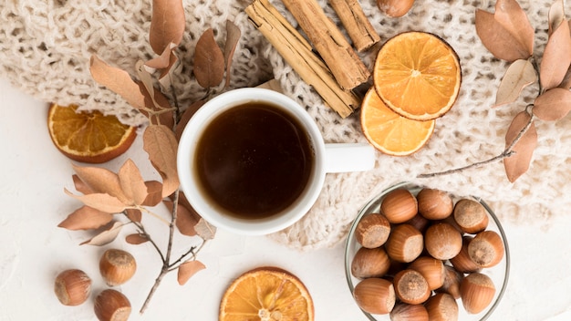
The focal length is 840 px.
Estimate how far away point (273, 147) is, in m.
0.49
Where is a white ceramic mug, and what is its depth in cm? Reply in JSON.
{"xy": [316, 180], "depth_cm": 47.1}
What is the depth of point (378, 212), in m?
0.54
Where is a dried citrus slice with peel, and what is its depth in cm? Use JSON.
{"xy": [418, 75], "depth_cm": 47.9}
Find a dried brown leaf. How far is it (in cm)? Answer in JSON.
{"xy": [162, 155], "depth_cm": 46.8}
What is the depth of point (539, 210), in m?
0.55
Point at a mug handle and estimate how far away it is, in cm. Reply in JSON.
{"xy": [348, 157], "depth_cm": 46.8}
